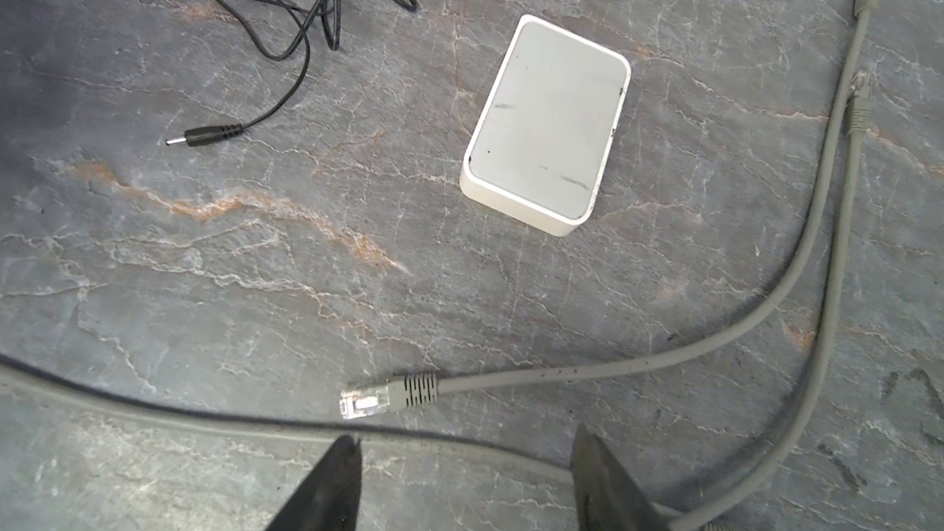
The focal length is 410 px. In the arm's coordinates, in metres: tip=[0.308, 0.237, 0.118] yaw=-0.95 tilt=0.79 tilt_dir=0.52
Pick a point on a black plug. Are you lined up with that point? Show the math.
Black plug: pixel (206, 135)
Where the gripper would land if lowered vertically: (439, 412)
Error right in the image: about -0.123 m
Error up in the image: about 0.126 m
Image right, in the arm's axes = (cos(yaw), sin(yaw)) = (cos(-0.95), sin(-0.95)) = (0.582, -0.813)
Image up, in the arm's axes = (-sin(yaw), cos(yaw)) = (0.813, 0.582)
Move = error right * image right + error up * image up = -0.123 * (0.582, -0.813) + 0.126 * (0.813, 0.582) = (0.031, 0.173) m
Goal = tip + move = (0.308, 0.237) + (0.031, 0.173) = (0.339, 0.410) m
Distance to move = sqrt(0.031^2 + 0.173^2) = 0.176 m
Lined up (within 0.02 m)? 0.176 >= 0.02, so no
